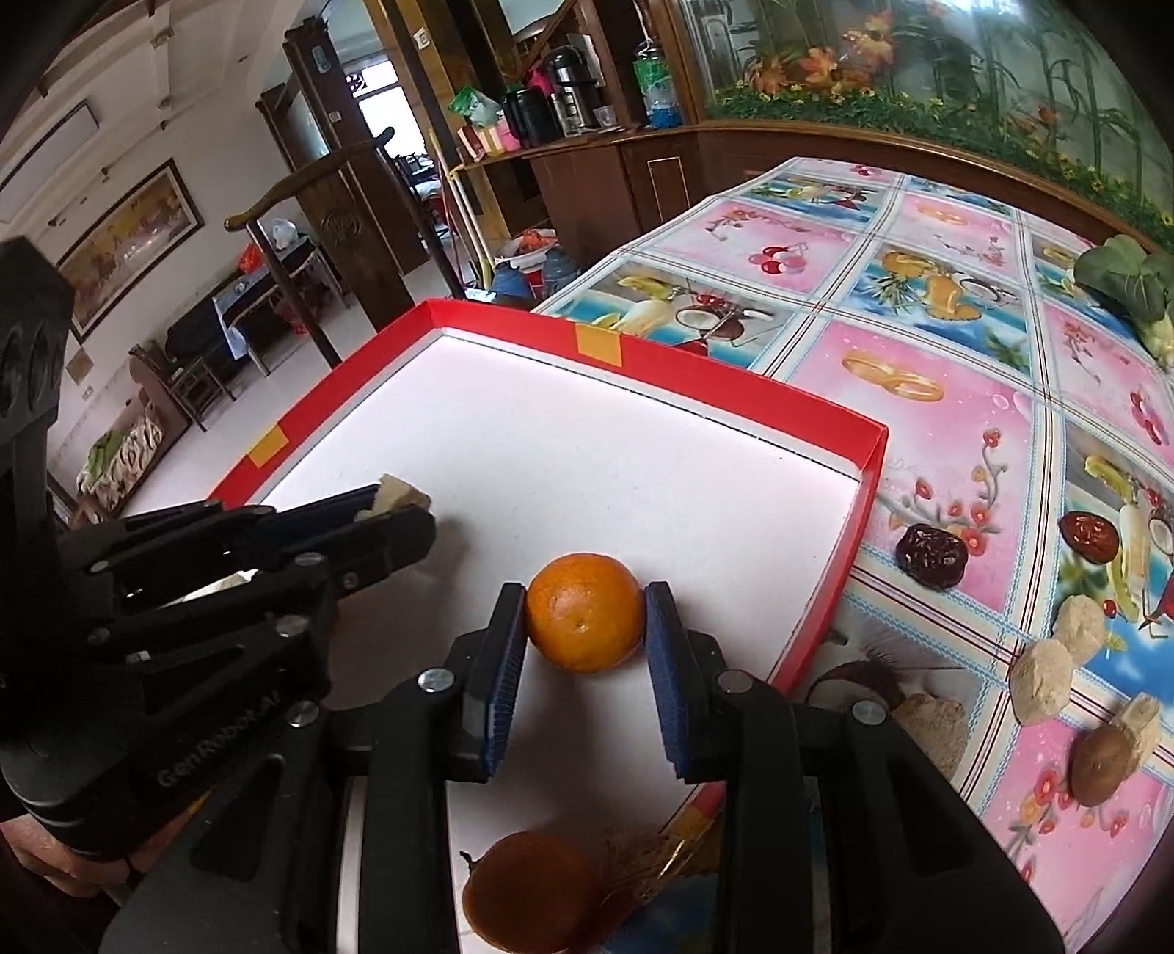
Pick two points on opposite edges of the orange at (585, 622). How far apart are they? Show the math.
True size ≈ 3.0 cm
Endpoints: (585, 553), (585, 672)
Size in the image = 672 - 553 = 119 px
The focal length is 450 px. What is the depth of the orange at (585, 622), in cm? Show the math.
Distance from the camera = focal length · true size / size in the image = 450 · 3.0 / 119 = 11.3 cm
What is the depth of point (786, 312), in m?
0.211
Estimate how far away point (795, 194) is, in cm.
32.0
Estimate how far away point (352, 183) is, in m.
2.433
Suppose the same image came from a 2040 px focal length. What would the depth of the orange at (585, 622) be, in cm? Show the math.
Distance from the camera = focal length · true size / size in the image = 2040 · 3.0 / 119 = 51.4 cm
